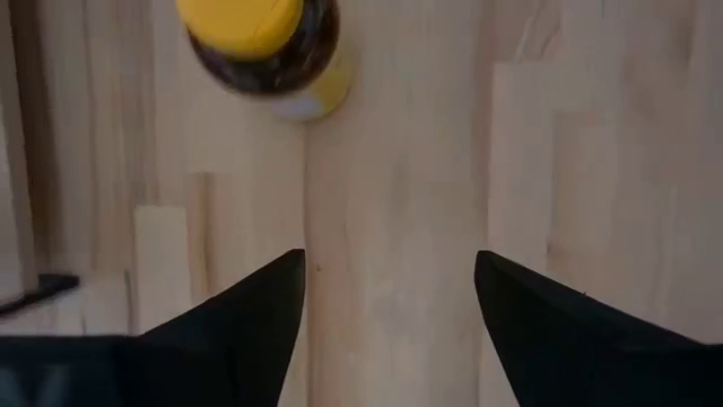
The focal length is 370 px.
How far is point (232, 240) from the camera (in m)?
0.285
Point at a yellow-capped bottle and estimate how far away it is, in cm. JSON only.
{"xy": [264, 41], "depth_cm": 14.1}
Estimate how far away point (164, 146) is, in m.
0.278
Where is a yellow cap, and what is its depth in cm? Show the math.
Location: (244, 27)
Edge pixels: (189, 29), (295, 29)
Apparent span = 295 − 189 = 106 px
Physical span ≈ 4.1 cm
Depth = focal length × physical span ÷ apparent span = 370 × 4.1 ÷ 106 = 14.3 cm
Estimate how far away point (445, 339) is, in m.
0.288
